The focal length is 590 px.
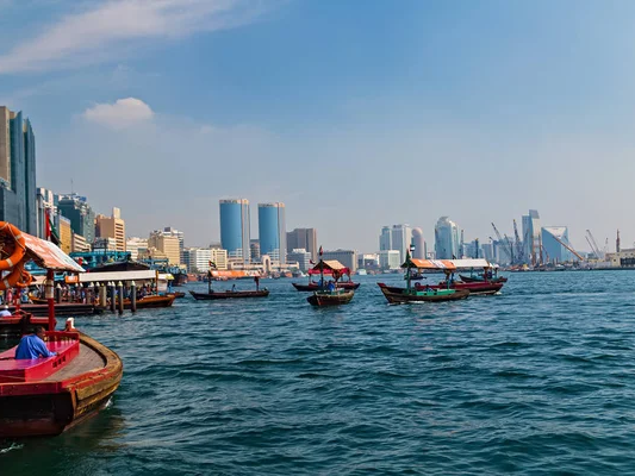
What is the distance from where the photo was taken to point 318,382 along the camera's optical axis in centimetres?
2106

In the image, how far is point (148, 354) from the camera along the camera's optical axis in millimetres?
29641

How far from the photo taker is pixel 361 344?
1243 inches

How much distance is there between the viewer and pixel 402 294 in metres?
63.0

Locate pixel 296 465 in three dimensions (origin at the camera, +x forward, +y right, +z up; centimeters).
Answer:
(1248, -45, -483)

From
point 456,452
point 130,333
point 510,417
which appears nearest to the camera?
point 456,452

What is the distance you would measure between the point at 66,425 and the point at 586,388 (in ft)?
50.2

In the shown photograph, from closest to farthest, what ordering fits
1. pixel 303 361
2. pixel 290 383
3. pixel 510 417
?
pixel 510 417
pixel 290 383
pixel 303 361

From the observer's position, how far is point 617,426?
14.4 metres

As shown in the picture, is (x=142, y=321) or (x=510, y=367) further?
(x=142, y=321)

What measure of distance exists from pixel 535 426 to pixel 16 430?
12.3 metres

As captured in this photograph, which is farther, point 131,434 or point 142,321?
point 142,321

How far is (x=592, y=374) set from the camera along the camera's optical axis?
21.0m

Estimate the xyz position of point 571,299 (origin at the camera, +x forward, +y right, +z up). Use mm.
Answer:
(68916, 29797, -7213)

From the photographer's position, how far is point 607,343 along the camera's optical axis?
95.3 feet

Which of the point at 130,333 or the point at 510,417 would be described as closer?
the point at 510,417

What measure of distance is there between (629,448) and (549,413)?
9.47 ft

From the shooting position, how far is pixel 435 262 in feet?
229

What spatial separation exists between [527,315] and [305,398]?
109 ft

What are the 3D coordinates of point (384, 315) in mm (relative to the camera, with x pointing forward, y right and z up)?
(50511, 5728, -6703)

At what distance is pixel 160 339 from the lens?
36245mm

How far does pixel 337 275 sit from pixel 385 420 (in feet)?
202

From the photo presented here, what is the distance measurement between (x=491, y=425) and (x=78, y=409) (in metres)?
10.2
